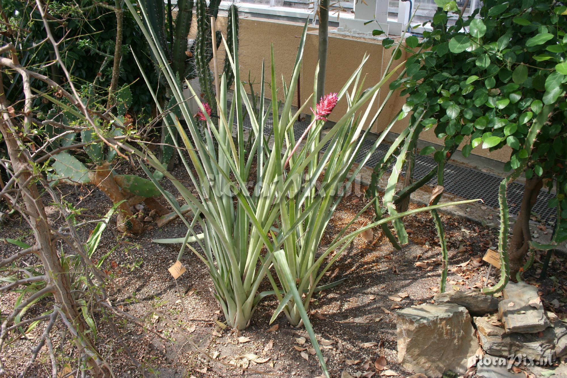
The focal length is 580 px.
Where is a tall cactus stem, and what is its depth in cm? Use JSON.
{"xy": [501, 242], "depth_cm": 234.4}
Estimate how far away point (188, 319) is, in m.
2.597
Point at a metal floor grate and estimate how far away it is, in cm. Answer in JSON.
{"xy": [452, 174], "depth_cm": 399.7}
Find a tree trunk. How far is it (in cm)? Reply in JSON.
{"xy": [522, 225], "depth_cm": 272.4}
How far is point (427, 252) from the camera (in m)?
3.043
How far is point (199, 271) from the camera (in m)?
2.892
